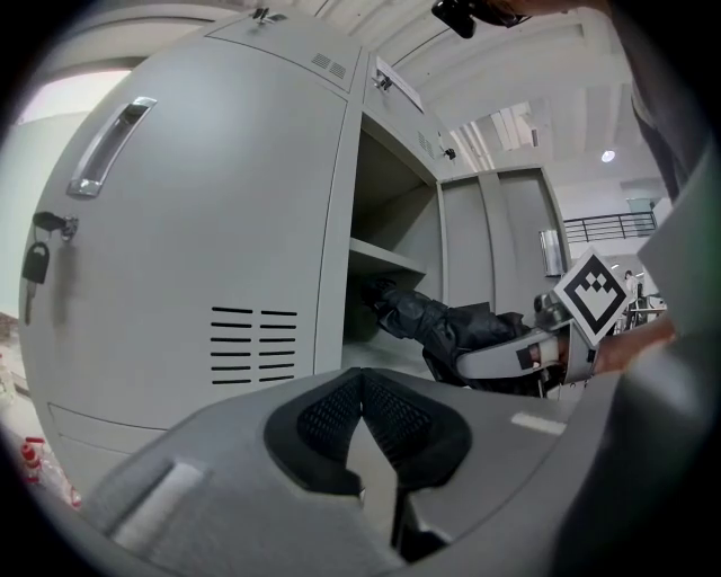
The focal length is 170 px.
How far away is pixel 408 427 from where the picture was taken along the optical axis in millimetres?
66

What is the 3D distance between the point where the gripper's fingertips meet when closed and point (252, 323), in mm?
95

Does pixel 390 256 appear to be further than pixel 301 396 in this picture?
Yes

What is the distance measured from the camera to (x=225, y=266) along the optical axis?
106 millimetres

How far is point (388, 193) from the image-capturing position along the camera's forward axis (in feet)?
1.49

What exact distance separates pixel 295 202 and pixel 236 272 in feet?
0.27

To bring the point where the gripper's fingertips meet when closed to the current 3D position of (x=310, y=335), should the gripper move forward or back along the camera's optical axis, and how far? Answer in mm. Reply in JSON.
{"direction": "forward", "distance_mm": 37}

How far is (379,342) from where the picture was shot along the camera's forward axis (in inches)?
18.97

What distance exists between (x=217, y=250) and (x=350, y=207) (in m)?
0.14

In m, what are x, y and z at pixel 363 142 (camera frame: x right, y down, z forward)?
(0.004, -0.277, 0.271)

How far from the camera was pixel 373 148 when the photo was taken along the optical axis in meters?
0.28

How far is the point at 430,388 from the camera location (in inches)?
2.97

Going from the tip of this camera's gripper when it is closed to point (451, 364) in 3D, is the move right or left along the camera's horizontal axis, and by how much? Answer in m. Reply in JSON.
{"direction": "right", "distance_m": 0.094}

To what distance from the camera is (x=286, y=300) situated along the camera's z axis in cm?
13.5

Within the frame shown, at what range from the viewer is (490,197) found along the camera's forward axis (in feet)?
0.94

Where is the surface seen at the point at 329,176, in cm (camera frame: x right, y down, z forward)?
(-3.5, -12.1, 16.6)

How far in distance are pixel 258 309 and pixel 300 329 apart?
0.04 meters

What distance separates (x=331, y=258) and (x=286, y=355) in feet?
0.32

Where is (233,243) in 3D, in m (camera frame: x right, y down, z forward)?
(-0.096, -0.032, 0.109)

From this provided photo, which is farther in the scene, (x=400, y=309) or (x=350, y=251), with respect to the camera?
(x=350, y=251)

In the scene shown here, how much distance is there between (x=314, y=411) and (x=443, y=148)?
0.72 meters

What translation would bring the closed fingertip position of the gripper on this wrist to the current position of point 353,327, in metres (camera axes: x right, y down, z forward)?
(-0.035, 0.089, 0.470)

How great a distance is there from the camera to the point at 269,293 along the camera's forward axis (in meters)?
0.13

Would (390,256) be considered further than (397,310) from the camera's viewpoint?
Yes

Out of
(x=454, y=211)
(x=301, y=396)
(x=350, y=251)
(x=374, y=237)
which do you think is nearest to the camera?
(x=301, y=396)

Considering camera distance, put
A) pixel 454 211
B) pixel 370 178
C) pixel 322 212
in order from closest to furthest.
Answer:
pixel 322 212 < pixel 454 211 < pixel 370 178

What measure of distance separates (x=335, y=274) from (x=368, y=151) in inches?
11.62
